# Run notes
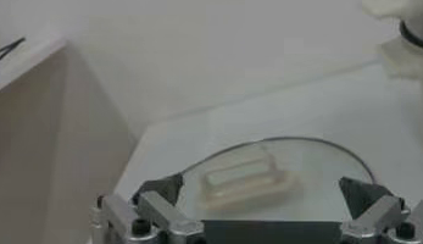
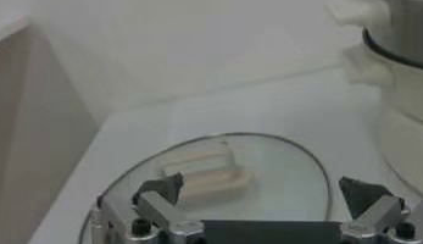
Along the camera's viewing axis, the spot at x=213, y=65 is 72 centimetres out.
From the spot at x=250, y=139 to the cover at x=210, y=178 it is 13 centimetres.
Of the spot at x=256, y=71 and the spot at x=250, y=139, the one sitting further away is the spot at x=256, y=71.
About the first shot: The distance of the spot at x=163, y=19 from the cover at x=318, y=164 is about 37 centimetres.
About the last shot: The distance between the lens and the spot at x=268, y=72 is 71 centimetres.
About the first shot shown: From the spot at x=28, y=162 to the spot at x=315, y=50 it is 61 centimetres.
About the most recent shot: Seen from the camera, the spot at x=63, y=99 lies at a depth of 77 centimetres.
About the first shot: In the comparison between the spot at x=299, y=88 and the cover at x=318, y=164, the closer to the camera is the cover at x=318, y=164.
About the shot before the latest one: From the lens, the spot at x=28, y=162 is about 85 centimetres away.
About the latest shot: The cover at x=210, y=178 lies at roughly 44 centimetres from the camera.
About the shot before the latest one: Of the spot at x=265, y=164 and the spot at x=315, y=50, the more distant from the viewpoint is the spot at x=315, y=50.
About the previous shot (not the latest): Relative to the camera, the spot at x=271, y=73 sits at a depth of 71 centimetres.
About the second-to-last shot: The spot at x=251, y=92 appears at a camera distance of 73 centimetres.
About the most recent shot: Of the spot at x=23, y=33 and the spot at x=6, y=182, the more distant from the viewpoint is the spot at x=6, y=182.
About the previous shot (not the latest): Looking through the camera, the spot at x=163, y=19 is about 69 centimetres away.
